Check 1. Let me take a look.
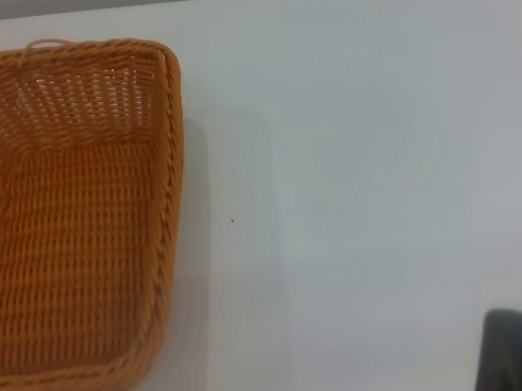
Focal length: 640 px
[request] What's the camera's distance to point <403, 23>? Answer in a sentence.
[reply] In this image, the depth of point <403, 23> is roughly 516 millimetres.
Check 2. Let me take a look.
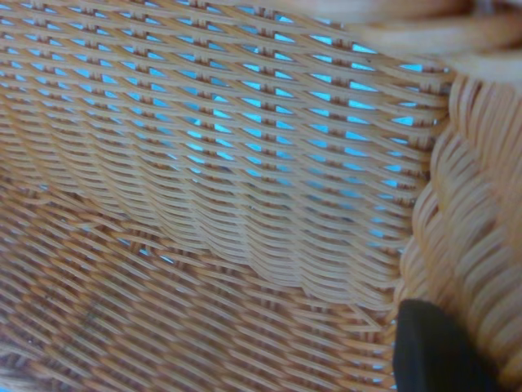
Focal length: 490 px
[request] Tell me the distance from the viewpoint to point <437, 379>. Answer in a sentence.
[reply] Point <437, 379> appears at a camera distance of 88 millimetres.
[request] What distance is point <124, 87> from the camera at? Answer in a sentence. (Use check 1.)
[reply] The range from the camera to point <124, 87> is 450 millimetres.
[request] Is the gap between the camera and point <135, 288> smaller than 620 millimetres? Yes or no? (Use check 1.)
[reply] yes
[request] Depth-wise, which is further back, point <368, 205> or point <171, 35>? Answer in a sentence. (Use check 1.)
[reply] Ranking point <368, 205> and point <171, 35> by depth, the farther comes out as point <171, 35>.
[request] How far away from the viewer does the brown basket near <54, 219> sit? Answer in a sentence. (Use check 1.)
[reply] The brown basket near <54, 219> lies at roughly 428 millimetres from the camera.
